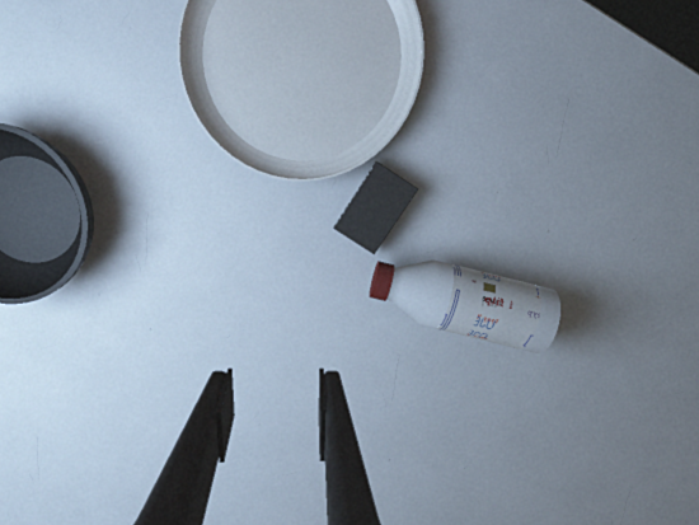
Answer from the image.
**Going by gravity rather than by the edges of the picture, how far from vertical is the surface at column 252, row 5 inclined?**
90 degrees.

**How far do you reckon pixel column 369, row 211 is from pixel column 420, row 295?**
7.7 cm.

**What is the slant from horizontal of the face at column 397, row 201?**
0 degrees.

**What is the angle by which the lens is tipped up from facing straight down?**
13 degrees.

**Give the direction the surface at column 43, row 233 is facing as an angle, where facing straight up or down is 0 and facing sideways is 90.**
0 degrees.

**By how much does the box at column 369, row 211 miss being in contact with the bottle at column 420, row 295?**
0.6 cm.

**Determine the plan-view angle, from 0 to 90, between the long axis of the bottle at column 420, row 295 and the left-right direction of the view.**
14 degrees.

